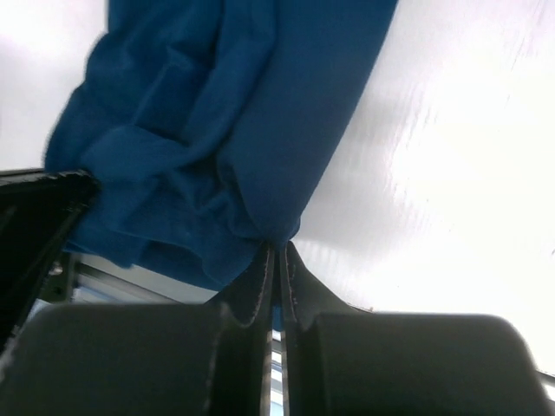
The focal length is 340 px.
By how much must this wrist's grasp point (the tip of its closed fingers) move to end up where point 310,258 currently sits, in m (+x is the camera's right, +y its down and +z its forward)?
(0.023, 0.014, 0.080)

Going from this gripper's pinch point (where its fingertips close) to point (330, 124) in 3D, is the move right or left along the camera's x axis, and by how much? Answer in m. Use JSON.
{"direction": "right", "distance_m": 0.032}

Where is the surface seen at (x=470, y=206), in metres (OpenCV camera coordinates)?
(0.114, -0.004, 0.200)

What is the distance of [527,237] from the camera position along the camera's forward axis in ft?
0.641

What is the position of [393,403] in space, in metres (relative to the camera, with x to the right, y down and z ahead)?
(0.010, 0.017, 0.029)

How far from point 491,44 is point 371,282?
0.154m

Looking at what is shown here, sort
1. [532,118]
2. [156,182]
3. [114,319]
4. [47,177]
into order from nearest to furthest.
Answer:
[114,319], [47,177], [156,182], [532,118]

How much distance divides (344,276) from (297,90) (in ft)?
0.400

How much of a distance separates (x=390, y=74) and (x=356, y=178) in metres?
0.064

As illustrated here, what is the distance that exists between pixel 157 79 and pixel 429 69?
15.5 centimetres

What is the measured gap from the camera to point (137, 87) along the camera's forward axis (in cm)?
18.8

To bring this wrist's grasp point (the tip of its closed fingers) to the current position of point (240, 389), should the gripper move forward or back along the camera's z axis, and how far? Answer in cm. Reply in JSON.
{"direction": "back", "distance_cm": 9.4}

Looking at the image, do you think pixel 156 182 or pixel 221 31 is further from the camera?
pixel 221 31

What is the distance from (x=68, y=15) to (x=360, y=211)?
0.249 meters

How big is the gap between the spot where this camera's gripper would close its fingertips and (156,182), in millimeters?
66

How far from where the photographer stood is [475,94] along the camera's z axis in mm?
189

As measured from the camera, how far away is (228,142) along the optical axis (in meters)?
0.178

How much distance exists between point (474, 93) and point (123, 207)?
7.73 inches

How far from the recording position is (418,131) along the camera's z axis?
0.199 m

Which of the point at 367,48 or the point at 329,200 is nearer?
the point at 367,48

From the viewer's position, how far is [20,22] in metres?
0.251

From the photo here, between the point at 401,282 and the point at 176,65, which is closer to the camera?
the point at 176,65

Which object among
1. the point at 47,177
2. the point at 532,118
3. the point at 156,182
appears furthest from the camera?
the point at 532,118

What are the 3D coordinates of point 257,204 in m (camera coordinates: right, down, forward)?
(-0.010, -0.004, 0.158)

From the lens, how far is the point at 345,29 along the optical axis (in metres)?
0.187

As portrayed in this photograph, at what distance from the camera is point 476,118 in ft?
0.625

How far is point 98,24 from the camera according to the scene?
236 mm
